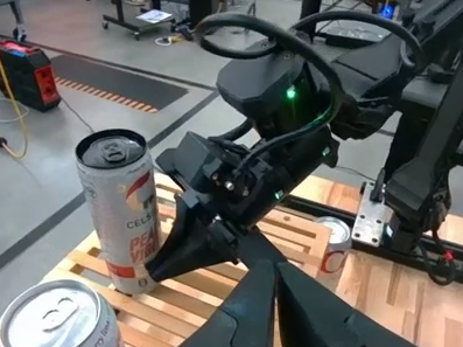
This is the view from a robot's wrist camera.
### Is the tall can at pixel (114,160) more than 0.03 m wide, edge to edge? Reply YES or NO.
YES

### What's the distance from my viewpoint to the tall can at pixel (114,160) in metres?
0.292 m

